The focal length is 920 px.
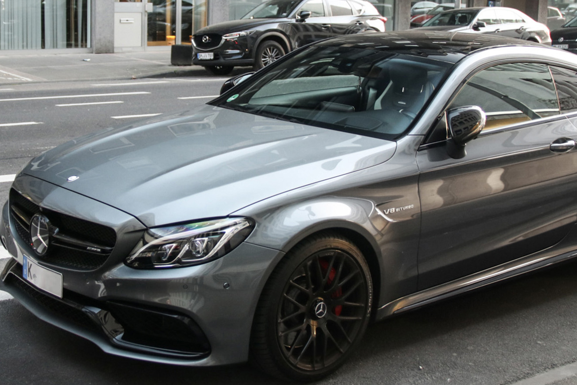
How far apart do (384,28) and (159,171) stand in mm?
19817

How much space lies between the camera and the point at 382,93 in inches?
195

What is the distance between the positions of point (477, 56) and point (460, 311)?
1.41 m

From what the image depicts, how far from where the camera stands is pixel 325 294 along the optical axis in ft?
13.5

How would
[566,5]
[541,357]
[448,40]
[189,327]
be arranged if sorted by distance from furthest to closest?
1. [566,5]
2. [448,40]
3. [541,357]
4. [189,327]

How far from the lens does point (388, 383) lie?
14.0 ft

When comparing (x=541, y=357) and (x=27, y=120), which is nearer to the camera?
(x=541, y=357)

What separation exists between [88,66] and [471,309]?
16143 millimetres

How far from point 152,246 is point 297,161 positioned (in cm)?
83

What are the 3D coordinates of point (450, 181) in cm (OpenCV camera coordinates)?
(79, -6, 461)

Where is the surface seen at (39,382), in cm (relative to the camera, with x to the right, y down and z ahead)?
(-109, 83, 407)

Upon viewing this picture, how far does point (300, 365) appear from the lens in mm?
4117

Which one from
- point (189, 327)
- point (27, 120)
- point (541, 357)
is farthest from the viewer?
point (27, 120)

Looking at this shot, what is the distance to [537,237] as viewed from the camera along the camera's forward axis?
5.14m

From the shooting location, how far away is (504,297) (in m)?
5.51

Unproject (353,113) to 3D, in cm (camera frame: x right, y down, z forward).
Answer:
(34, -42, 488)

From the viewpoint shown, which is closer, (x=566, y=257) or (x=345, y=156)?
(x=345, y=156)

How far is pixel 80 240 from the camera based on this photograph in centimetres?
394

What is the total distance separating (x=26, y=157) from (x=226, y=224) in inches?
226

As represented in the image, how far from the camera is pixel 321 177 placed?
4.13 m

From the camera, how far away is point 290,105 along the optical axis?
5.18 m

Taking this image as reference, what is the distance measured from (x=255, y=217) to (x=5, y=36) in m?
19.3

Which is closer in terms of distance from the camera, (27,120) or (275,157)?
(275,157)
